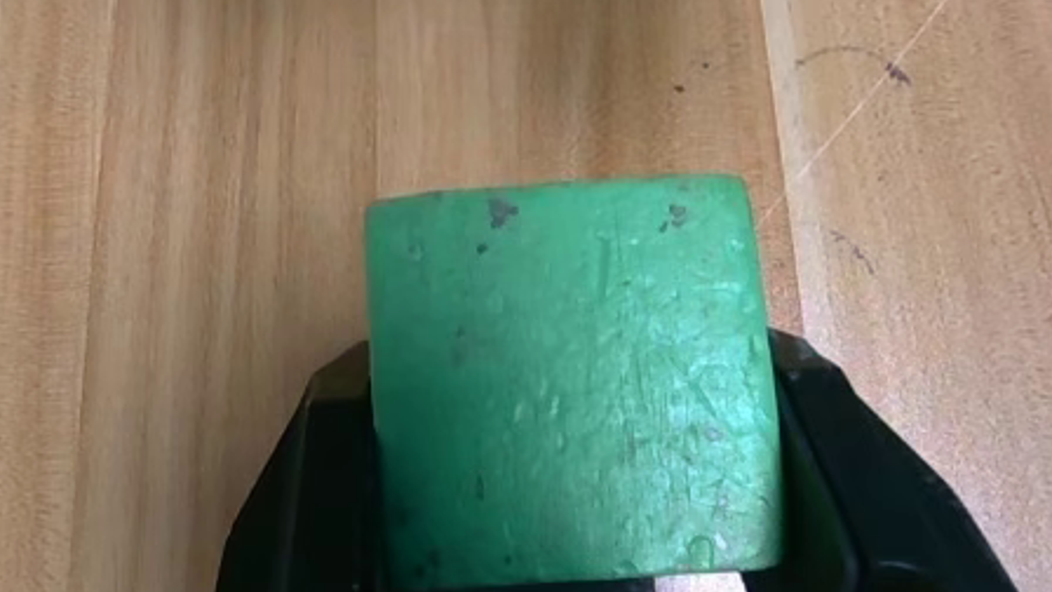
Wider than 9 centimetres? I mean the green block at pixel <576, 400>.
no
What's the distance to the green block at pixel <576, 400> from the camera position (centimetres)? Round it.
The depth of the green block at pixel <576, 400> is 10 centimetres.
